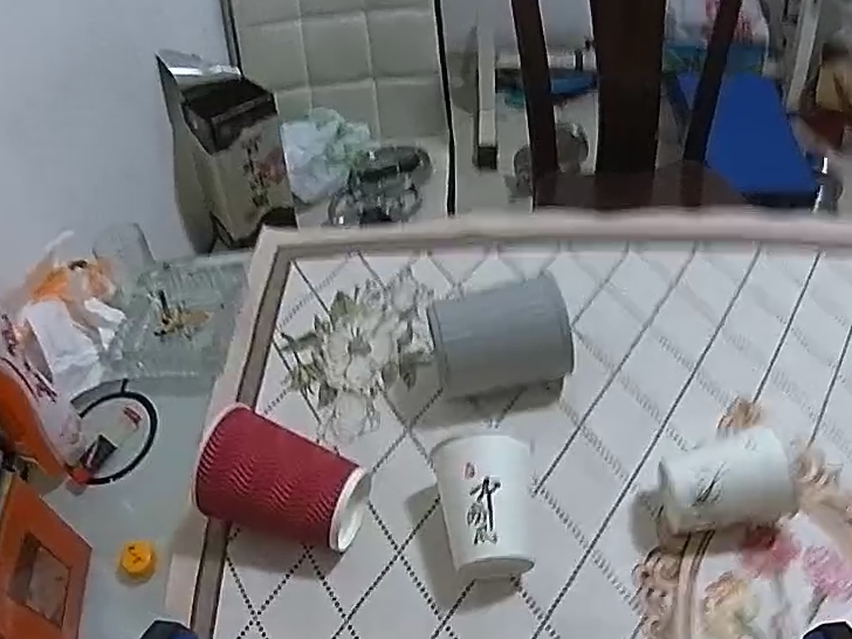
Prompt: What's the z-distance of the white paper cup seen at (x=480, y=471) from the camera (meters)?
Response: 0.475 meters.

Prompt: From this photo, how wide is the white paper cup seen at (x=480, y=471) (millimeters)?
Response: I'd put it at 60 millimeters.

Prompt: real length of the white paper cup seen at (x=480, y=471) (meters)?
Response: 0.096 meters or so.

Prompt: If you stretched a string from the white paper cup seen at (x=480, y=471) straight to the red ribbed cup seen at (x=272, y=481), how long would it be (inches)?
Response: Around 5.6 inches, point to point.

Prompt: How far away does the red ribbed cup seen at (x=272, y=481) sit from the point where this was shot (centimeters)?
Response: Maybe 47.0 centimeters.

